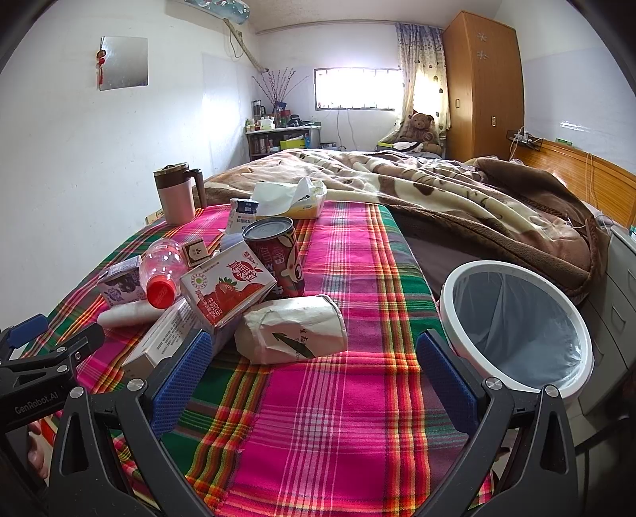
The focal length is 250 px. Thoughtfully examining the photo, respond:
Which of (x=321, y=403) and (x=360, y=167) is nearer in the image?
(x=321, y=403)

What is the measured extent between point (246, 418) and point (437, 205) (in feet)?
2.411

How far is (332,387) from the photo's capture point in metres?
0.172

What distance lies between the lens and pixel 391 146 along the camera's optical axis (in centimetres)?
215.9

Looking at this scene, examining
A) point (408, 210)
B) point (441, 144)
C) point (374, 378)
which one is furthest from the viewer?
point (441, 144)

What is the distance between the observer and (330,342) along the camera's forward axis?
7.79 inches

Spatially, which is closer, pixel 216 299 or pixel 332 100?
pixel 216 299

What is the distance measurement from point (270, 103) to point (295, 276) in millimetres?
2903

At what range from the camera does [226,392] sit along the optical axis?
0.556 feet

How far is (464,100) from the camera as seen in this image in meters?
1.488

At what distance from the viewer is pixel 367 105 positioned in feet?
7.425

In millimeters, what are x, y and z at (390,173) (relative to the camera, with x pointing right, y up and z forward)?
(331, 382, 947)

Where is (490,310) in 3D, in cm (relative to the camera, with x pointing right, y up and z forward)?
(29.5, -7.7, 32.1)

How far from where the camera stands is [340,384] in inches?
6.88

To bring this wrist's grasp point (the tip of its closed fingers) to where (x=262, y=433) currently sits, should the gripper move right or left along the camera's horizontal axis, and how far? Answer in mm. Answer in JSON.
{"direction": "left", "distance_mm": 35}

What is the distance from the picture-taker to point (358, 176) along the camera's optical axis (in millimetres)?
936

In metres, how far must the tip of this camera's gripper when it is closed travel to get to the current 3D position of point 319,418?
0.076

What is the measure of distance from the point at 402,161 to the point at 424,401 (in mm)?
1537

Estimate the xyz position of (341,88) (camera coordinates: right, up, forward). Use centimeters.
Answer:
(33.1, 195.8, 221.3)

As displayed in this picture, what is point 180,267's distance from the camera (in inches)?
9.66

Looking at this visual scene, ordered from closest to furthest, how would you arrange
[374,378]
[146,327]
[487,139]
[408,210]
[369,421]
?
[369,421] < [374,378] < [146,327] < [408,210] < [487,139]

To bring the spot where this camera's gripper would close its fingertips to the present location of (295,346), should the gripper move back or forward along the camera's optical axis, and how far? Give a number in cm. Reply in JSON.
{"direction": "forward", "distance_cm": 6.6}

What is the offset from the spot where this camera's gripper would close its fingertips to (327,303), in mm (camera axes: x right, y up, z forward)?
(13, 1, 91)

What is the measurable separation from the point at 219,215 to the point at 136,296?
0.951 feet

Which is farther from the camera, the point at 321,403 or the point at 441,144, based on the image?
the point at 441,144

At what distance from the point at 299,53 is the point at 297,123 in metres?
0.946

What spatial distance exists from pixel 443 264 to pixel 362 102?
250.0 cm
